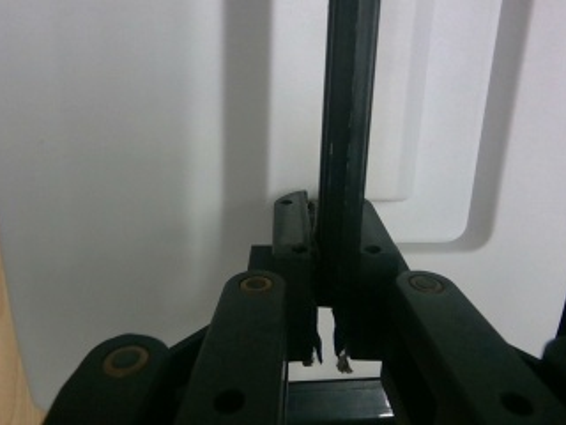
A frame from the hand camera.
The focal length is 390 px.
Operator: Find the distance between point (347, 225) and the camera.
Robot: 8.2 cm
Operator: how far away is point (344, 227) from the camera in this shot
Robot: 8.2 cm
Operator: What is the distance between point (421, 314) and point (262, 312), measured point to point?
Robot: 2.8 cm
